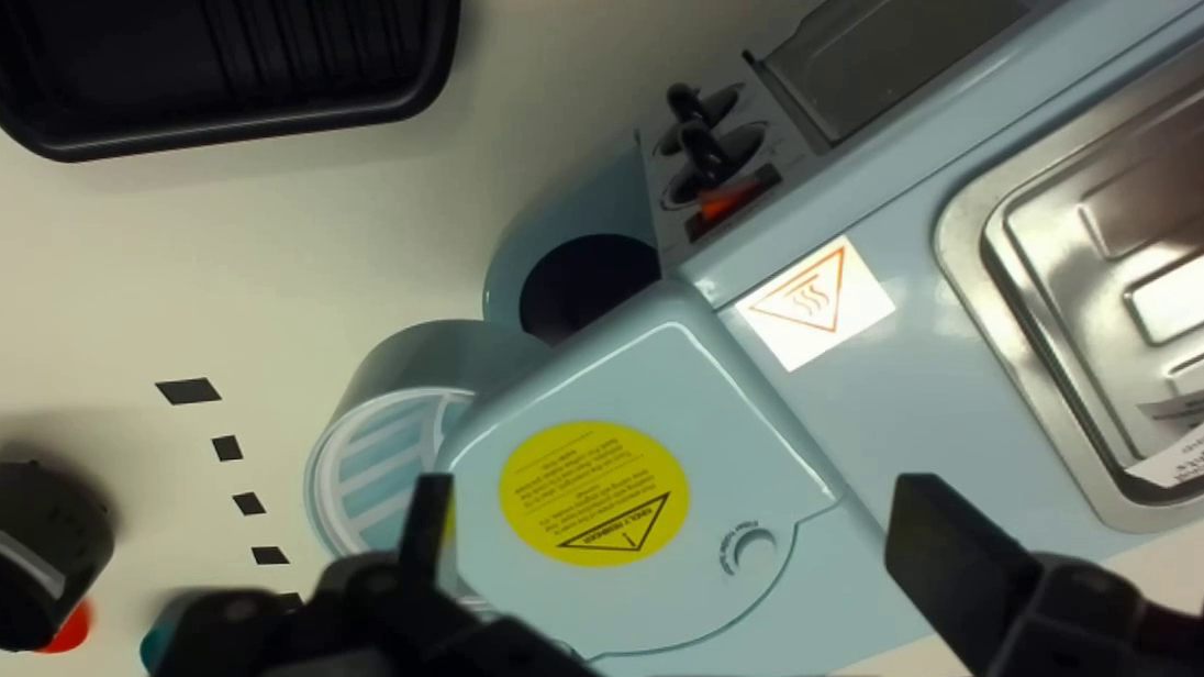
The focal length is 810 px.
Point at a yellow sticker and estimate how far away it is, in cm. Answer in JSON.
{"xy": [593, 487], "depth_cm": 28.2}
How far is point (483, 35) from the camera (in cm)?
38.7
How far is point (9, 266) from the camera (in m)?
0.483
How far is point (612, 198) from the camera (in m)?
0.419
